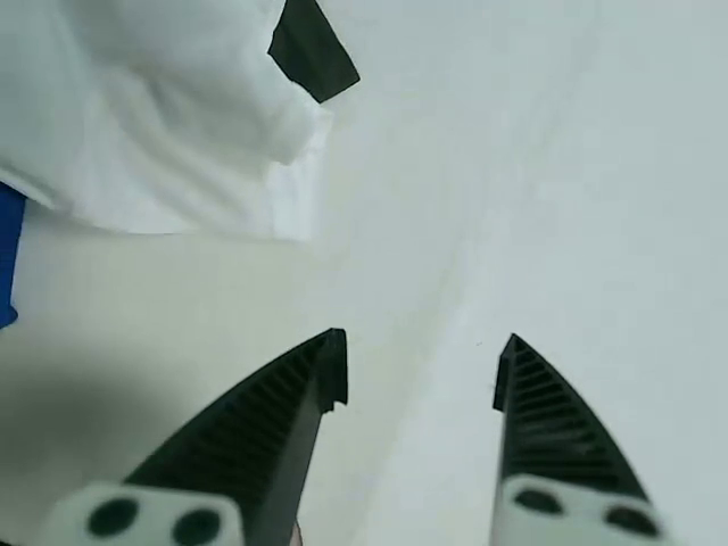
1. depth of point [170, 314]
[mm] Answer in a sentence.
Measured from the camera, point [170, 314] is 234mm away.
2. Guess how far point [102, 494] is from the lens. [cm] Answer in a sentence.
Along the camera's viewing axis, point [102, 494] is 7.5cm out.
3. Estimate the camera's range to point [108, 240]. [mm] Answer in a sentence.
From the viewpoint of this photo, point [108, 240] is 226mm away.
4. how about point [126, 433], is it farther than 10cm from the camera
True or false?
True
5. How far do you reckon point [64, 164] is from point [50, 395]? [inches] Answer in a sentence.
The 3D distance between point [64, 164] and point [50, 395] comes to 4.0in.
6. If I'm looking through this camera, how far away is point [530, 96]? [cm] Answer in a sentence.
From the lens, point [530, 96] is about 24.7cm away.
